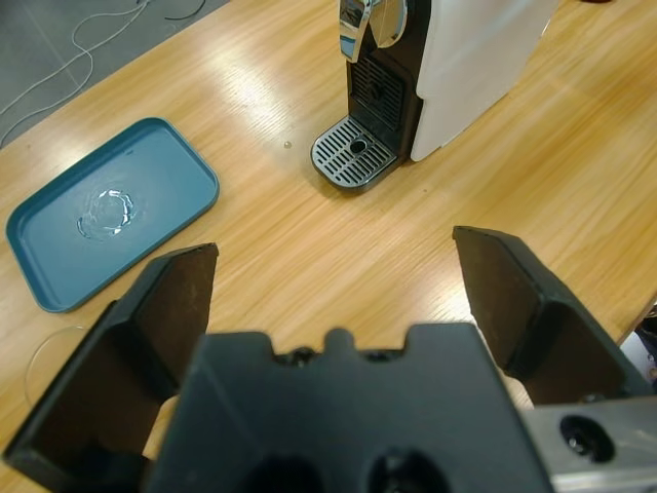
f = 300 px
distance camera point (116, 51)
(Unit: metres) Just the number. 1.548
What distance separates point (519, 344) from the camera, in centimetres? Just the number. 8.1
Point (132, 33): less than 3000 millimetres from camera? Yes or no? Yes
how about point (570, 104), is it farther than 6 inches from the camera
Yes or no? Yes
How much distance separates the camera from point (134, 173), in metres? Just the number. 0.383
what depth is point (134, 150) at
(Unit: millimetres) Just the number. 393
